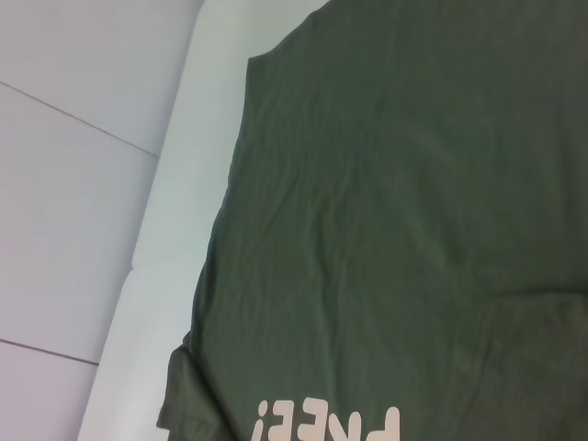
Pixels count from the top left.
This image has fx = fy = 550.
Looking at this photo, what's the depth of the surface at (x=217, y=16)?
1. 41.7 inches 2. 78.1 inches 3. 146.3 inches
1

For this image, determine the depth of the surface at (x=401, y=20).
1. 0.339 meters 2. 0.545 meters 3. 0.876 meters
2

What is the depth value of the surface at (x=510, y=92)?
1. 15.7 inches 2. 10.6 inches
1

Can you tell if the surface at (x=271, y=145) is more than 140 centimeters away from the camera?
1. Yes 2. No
2

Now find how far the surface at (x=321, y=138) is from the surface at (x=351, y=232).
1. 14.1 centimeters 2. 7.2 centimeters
1

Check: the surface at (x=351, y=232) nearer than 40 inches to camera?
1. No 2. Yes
2

